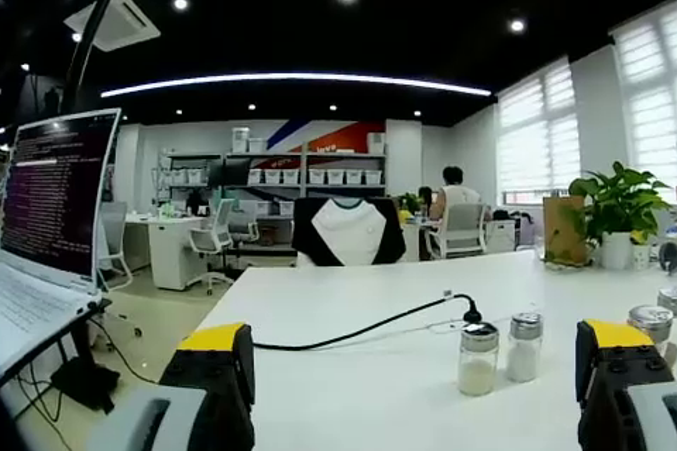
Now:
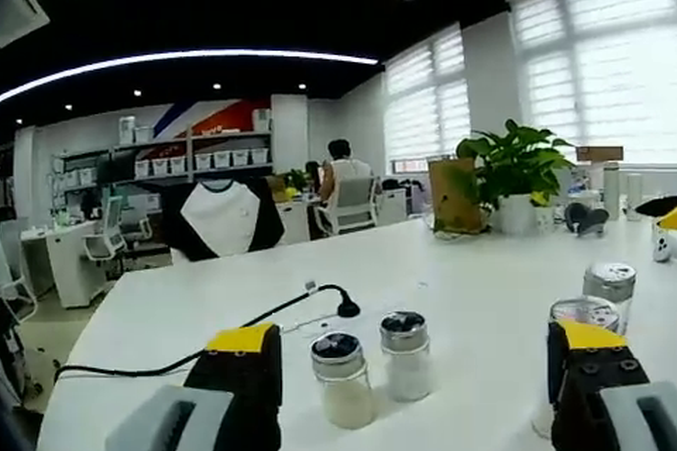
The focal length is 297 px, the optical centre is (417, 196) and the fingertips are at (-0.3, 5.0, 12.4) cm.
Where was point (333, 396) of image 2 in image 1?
[467, 367]
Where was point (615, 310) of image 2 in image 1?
[663, 315]
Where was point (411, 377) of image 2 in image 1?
[525, 362]
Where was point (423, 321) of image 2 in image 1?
[542, 320]
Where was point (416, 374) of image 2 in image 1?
[529, 360]
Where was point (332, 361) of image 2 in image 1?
[477, 338]
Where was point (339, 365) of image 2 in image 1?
[481, 342]
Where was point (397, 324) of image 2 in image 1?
[523, 320]
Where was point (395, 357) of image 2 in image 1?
[518, 344]
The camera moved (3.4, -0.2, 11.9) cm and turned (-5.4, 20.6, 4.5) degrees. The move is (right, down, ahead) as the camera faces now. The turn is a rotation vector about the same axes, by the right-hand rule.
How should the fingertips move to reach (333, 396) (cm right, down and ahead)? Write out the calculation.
In image 1: (467, 367)
Lens distortion: too large to triangulate
Depth ≈ 20.3 cm
Right of the camera ≈ -7.1 cm
Down from the camera ≈ 17.0 cm
Offset = (right, down, depth) - fingertips = (-7.1, 17.0, 20.3) - (-0.3, 5.0, 12.4) = (-6.8, 12.0, 7.9) cm
Is that point where the fingertips would close? no
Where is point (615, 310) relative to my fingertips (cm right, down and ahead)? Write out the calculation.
In image 1: (663, 315)
Lens distortion: too large to triangulate
Depth ≈ 16.3 cm
Right of the camera ≈ 14.0 cm
Down from the camera ≈ 8.0 cm
Offset = (right, down, depth) - fingertips = (14.0, 8.0, 16.3) - (-0.3, 5.0, 12.4) = (14.3, 3.0, 3.9) cm
Is that point where the fingertips would close? no
